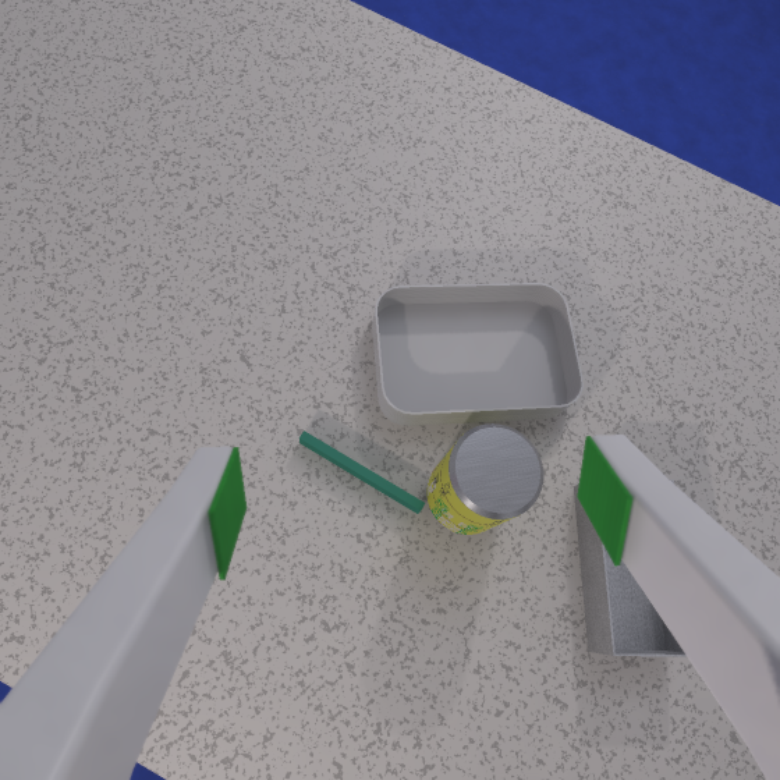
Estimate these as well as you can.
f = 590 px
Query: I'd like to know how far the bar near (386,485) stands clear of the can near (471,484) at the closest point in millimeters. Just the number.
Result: 5
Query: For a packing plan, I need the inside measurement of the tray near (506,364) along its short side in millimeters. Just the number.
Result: 127
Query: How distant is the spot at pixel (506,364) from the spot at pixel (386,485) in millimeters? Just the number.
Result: 179
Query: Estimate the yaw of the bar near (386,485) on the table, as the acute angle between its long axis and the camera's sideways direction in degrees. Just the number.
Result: 30
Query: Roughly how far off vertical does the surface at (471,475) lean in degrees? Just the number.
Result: 90
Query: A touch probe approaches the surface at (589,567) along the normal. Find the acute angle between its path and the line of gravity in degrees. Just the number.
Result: 90
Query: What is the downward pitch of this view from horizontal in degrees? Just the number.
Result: 69
